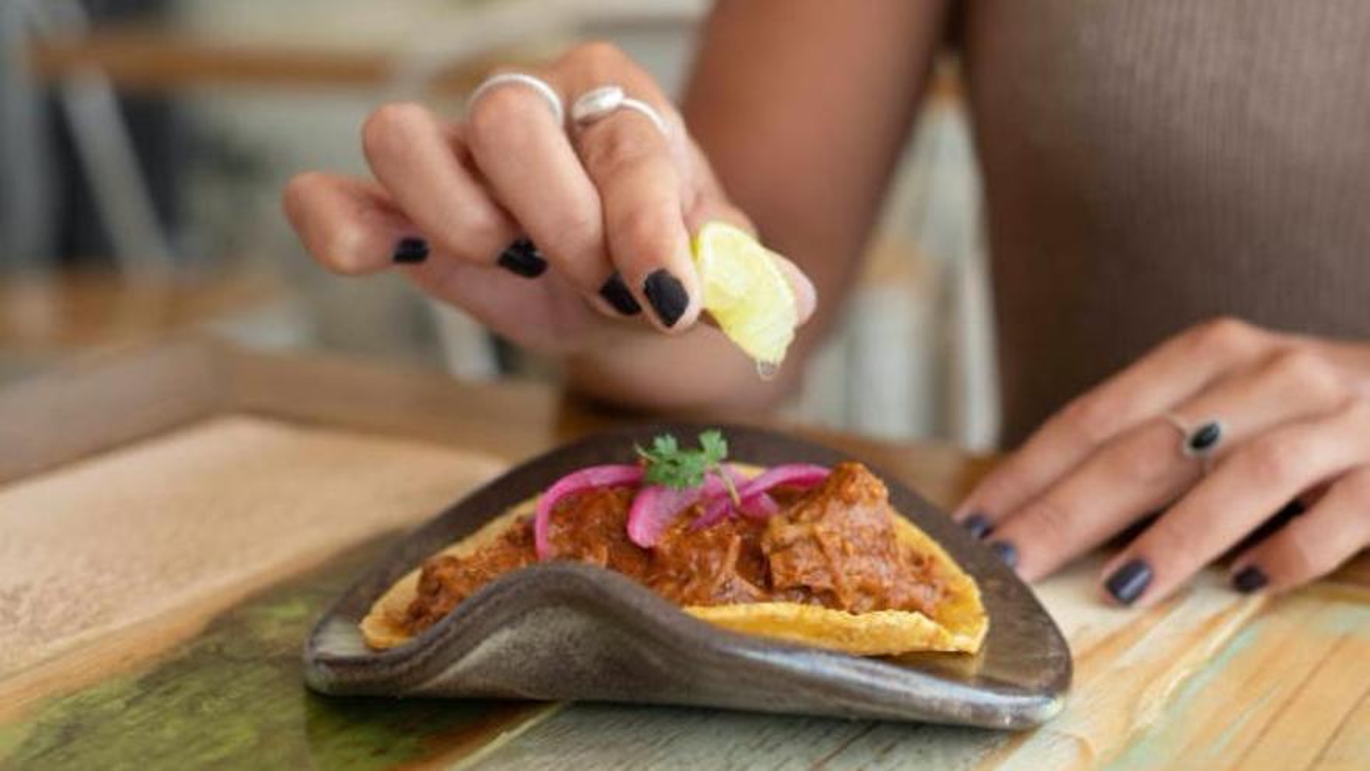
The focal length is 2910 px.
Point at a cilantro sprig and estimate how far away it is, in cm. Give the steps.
Pixel: (687, 461)
Edge pixels: (639, 455), (721, 464)
Size in pixels = √((721 - 639)² + (464 - 455)²) = 82 px
Real size ≈ 1.9 cm
Depth = focal length × real size / size in pixels = 2910 × 1.9 / 82 = 67.4 cm
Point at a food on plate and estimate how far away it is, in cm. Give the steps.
Pixel: (721, 553)
Edge pixels: (399, 581), (973, 581)
Size in pixels = 973 - 399 = 574 px
Real size ≈ 13.0 cm
Depth = focal length × real size / size in pixels = 2910 × 13.0 / 574 = 65.9 cm
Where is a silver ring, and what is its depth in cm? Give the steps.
Pixel: (612, 105)
Edge pixels: (572, 103), (665, 119)
Size in pixels = √((665 - 572)² + (119 - 103)²) = 94 px
Real size ≈ 2.5 cm
Depth = focal length × real size / size in pixels = 2910 × 2.5 / 94 = 77.4 cm
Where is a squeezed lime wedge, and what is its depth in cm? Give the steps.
Pixel: (746, 293)
Edge pixels: (710, 223), (780, 362)
Size in pixels = √((780 - 710)² + (362 - 223)²) = 156 px
Real size ≈ 3.6 cm
Depth = focal length × real size / size in pixels = 2910 × 3.6 / 156 = 67.2 cm
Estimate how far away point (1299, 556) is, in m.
0.711
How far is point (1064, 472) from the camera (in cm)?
76.2
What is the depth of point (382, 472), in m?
0.823
